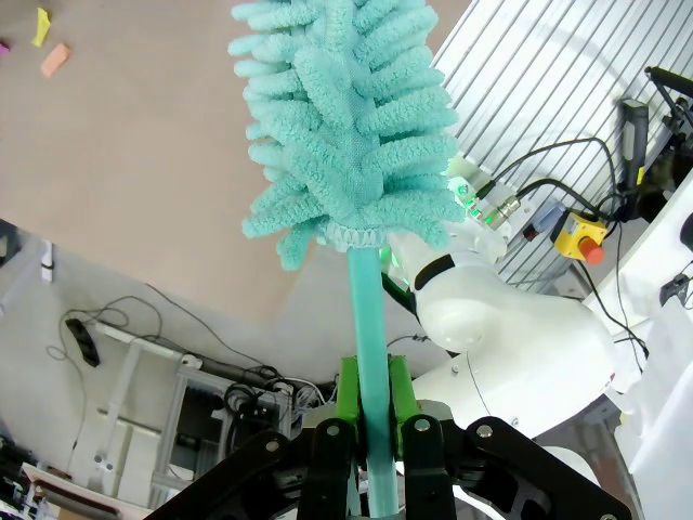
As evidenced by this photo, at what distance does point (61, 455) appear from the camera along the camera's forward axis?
2763 millimetres

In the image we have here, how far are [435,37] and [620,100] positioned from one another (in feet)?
1.370

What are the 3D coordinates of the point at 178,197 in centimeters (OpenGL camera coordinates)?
(-20.2, 8.1, -43.0)

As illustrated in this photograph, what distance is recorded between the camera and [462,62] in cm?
48.7

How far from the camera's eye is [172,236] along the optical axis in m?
0.461

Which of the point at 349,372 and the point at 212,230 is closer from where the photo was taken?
the point at 349,372

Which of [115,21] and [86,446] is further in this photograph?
[86,446]

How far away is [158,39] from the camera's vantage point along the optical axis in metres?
0.317

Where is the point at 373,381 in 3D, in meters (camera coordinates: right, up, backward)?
(0.007, -0.035, -0.117)

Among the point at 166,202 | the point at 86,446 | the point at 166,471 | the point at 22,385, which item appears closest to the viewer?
the point at 166,202

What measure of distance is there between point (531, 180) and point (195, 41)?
534mm

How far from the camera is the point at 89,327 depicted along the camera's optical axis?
1734mm

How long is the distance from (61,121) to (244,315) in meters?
0.366

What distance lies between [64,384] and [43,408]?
63.3cm

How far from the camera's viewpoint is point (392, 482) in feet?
0.385

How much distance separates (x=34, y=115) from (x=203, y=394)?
167.4 centimetres

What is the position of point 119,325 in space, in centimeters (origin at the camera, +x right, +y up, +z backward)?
(-116.2, -29.8, -173.9)

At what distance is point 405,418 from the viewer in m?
0.108

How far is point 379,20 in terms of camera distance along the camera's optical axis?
3.84 inches

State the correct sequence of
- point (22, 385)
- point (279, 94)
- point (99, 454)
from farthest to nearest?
1. point (22, 385)
2. point (99, 454)
3. point (279, 94)

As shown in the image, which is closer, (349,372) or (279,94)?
(279,94)

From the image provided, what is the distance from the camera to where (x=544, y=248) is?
689mm

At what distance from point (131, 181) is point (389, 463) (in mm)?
432
